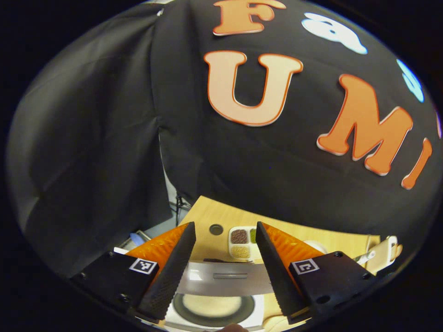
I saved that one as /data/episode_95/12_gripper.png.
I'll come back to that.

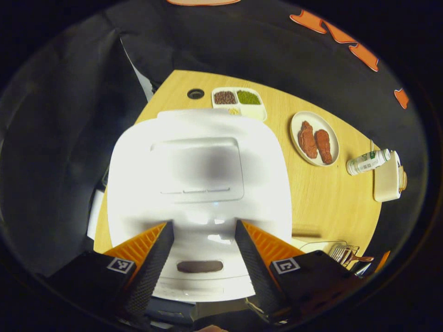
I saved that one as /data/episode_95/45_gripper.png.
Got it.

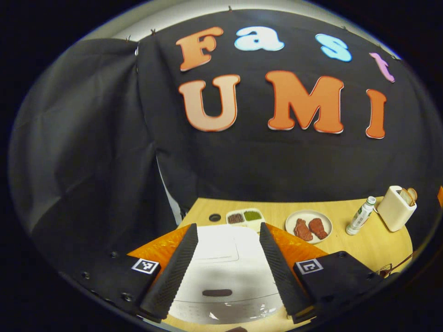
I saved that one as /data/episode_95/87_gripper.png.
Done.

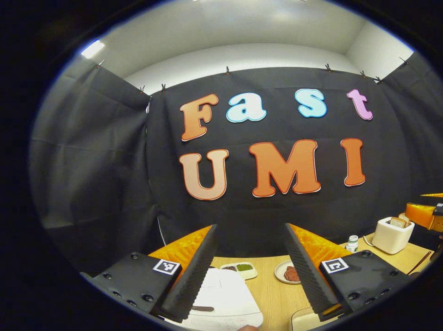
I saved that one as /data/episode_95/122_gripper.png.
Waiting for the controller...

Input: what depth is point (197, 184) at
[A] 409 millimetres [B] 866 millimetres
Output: B
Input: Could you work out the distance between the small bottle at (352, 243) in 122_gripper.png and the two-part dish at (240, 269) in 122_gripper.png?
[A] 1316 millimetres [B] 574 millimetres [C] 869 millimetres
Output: B
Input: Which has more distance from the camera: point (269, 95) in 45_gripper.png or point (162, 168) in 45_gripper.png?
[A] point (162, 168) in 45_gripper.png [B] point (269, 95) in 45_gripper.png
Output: B
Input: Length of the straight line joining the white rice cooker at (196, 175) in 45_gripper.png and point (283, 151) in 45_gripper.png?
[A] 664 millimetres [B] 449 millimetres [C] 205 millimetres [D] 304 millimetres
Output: D
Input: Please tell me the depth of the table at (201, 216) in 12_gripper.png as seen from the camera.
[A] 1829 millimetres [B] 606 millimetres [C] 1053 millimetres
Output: B
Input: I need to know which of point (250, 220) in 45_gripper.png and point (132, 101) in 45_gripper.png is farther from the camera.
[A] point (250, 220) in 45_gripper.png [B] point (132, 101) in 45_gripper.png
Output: B
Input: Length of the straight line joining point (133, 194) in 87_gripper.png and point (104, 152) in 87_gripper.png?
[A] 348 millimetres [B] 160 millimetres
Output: A
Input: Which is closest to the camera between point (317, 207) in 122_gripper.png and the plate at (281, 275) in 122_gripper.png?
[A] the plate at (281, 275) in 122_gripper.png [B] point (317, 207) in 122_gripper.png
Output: A
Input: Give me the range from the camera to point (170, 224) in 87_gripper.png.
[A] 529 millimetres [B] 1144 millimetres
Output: B
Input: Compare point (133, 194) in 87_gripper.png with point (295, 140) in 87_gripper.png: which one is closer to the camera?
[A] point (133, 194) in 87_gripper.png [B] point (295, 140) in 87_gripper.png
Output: B
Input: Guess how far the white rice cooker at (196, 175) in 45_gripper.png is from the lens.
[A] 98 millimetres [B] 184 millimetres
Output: B
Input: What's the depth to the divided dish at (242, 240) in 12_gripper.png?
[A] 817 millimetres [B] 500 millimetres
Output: B
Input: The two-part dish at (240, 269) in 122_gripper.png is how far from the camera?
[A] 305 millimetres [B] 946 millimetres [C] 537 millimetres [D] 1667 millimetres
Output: C
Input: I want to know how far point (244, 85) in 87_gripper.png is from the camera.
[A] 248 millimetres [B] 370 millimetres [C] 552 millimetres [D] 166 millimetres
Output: C
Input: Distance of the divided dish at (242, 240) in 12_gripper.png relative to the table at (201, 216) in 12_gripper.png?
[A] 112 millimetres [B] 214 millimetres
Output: B
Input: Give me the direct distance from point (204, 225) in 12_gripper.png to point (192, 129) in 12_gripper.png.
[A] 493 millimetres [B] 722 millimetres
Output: A
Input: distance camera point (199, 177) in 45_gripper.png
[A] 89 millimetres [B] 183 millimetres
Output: B
